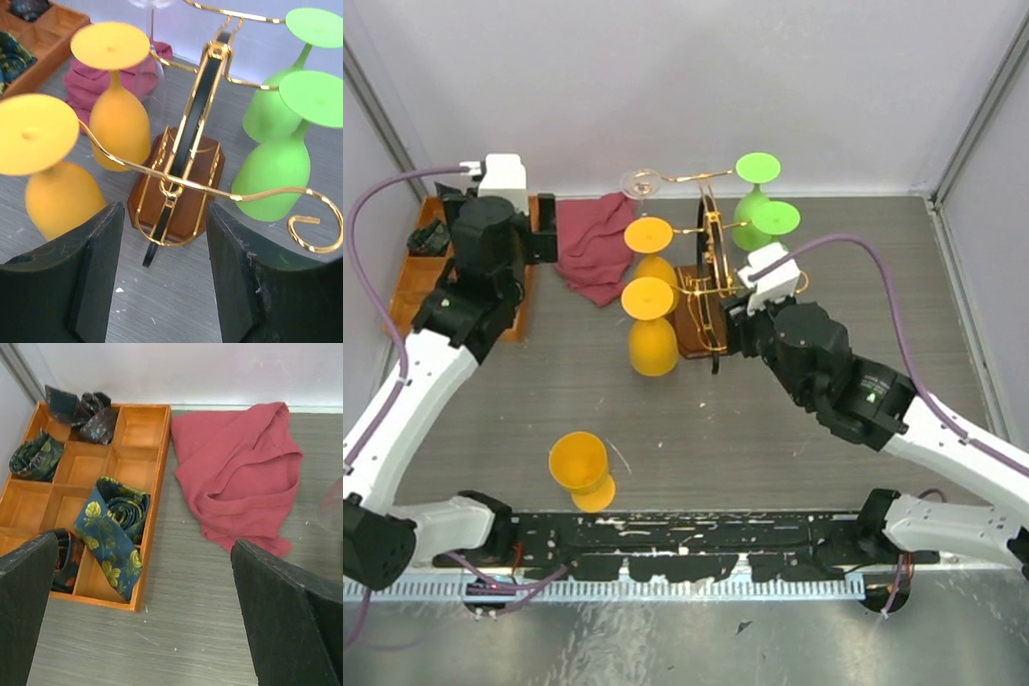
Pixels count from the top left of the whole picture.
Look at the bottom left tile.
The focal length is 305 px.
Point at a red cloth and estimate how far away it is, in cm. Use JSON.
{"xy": [237, 475], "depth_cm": 47.6}
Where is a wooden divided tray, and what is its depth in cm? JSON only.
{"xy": [152, 497], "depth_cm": 45.8}
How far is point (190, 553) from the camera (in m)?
0.464
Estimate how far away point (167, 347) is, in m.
0.490
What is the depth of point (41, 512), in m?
0.531
